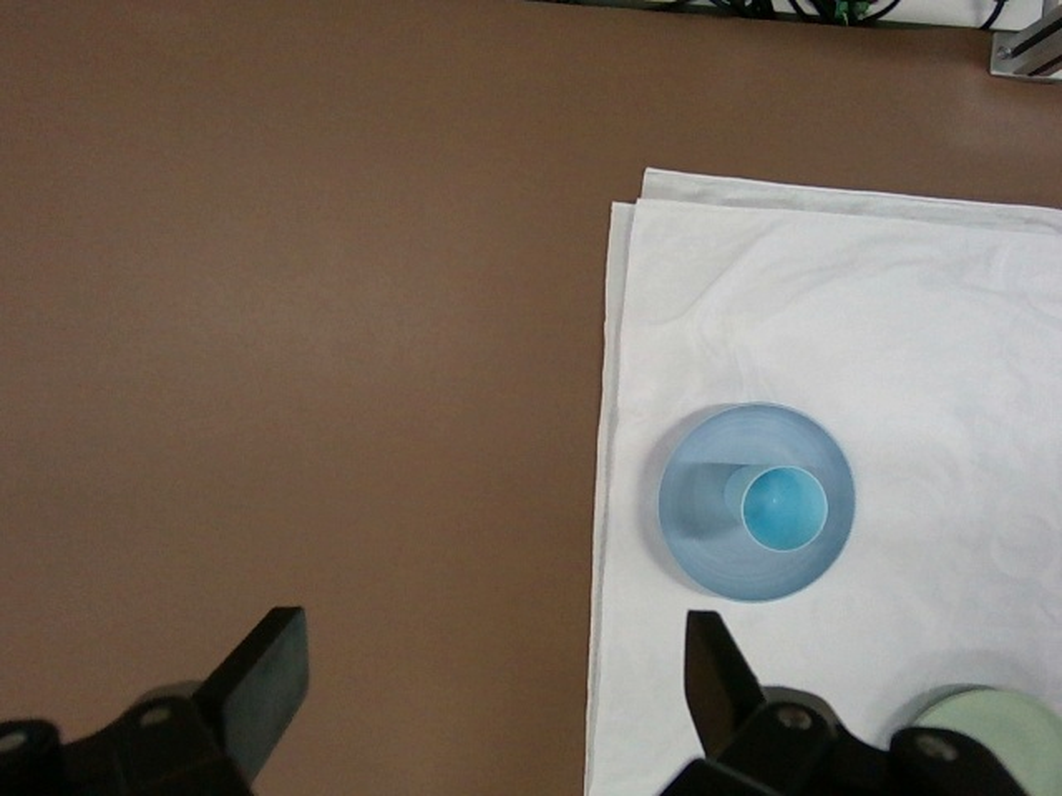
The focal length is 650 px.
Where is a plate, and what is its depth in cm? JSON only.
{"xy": [704, 519], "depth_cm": 64.1}
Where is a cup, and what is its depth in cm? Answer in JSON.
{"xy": [785, 504], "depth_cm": 60.1}
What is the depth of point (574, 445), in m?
0.64
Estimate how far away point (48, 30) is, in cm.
61.6
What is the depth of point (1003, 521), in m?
0.65
